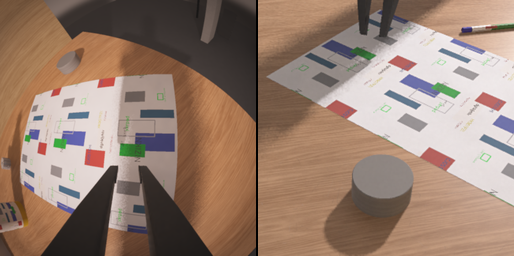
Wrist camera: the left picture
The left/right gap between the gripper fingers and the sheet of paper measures 1.3 inches to the left.
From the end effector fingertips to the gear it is 12.7 inches.
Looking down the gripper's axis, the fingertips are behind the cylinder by 3.9 inches.
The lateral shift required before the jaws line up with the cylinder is 4.5 inches to the left.
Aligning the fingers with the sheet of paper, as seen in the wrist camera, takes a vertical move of 0.7 inches up.
